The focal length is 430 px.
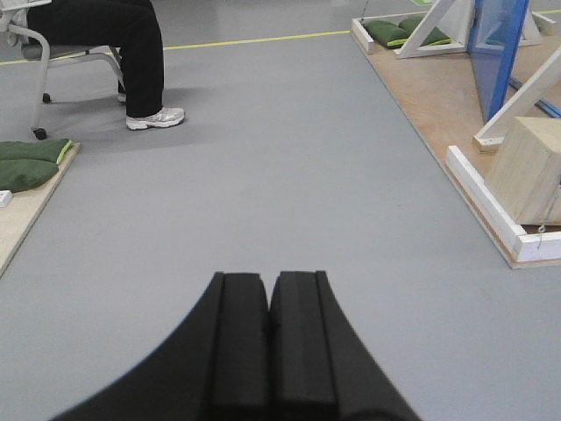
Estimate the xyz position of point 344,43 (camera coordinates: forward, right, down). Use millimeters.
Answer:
(3017, 516, -1021)

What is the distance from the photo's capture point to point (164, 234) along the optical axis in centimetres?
151.1

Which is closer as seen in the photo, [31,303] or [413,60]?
[31,303]

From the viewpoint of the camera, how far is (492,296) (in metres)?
1.184

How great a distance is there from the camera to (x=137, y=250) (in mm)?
1455

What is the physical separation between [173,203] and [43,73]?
3.165 feet

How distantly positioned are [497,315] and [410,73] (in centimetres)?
165.0

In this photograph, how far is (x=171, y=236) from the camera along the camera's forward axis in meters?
1.499

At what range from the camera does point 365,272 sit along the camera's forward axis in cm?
129.1

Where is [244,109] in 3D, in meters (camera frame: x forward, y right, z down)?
(2.298, -0.135, -0.433)

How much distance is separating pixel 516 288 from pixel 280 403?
1318mm

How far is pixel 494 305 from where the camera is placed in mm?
1162

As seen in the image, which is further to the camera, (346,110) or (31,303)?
(346,110)

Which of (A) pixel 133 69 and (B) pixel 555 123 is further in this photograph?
(A) pixel 133 69

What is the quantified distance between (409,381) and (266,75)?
203.0cm

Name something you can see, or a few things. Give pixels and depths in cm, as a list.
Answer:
- platform (438, 97): 216.7 cm

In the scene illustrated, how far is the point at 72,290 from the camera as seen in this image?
132.6cm

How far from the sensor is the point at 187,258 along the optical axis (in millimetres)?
1403
